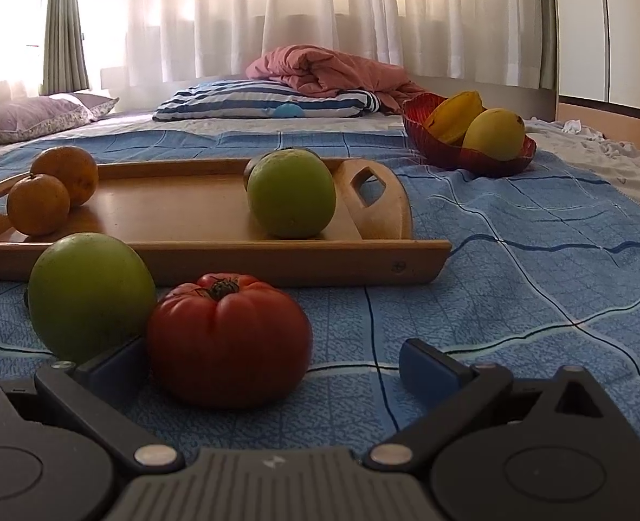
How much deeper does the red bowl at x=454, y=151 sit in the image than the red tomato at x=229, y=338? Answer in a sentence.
The red bowl at x=454, y=151 is farther by 15.3 inches.
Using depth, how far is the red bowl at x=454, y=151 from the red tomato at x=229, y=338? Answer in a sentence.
I get 18.6 inches.
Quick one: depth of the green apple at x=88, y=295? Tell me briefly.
Maybe 5.3 inches.
